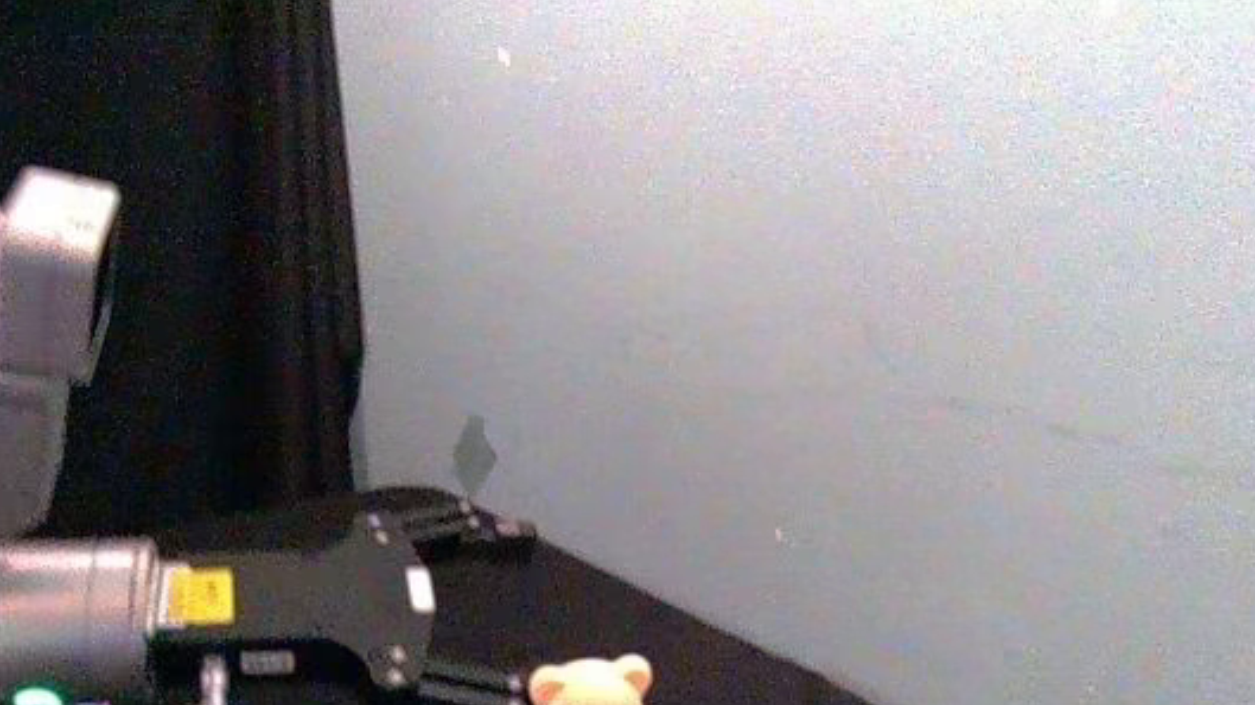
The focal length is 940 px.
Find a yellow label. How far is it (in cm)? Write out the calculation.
Location: (202, 594)
Opposite edges: (169, 596), (233, 596)
Apparent size = 233 - 169 = 64 px
Actual size: about 2.1 cm
Distance from the camera = focal length * actual size / apparent size = 940 * 2.1 / 64 = 30.8 cm
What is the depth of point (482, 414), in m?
0.810
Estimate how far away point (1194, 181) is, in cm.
37.0
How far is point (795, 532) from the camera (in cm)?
55.9
